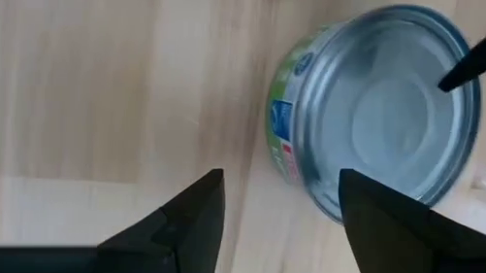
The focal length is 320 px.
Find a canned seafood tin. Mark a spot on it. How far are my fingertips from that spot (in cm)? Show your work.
Where the fingertips would meet: pixel (282, 191), depth ~ 10.9 cm
Canned seafood tin: pixel (363, 116), depth ~ 11.5 cm
Forward = object depth - fingertip depth = 11.5 - 10.9 = 0.6 cm
Right of the fingertips ~ 3.0 cm
Down from the fingertips ~ -2.6 cm
Total distance = sqrt(forward**2 + right**2 + down**2) = sqrt(0.6**2 + 3.0**2 + (-2.6)**2) = 4.0 cm
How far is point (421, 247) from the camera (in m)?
0.064
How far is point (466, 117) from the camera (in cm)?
12.7
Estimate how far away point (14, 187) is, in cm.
11.2
